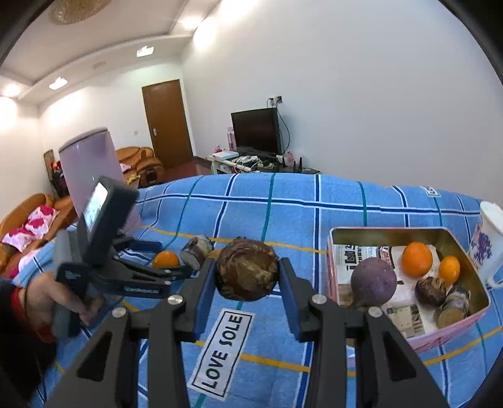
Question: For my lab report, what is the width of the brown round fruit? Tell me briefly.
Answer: The width of the brown round fruit is 37 mm.

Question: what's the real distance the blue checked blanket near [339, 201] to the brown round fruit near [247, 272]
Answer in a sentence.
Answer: From the blue checked blanket to the brown round fruit it is 230 mm.

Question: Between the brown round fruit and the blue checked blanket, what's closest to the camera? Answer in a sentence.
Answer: Checking the brown round fruit against the blue checked blanket, the one with less depth is the brown round fruit.

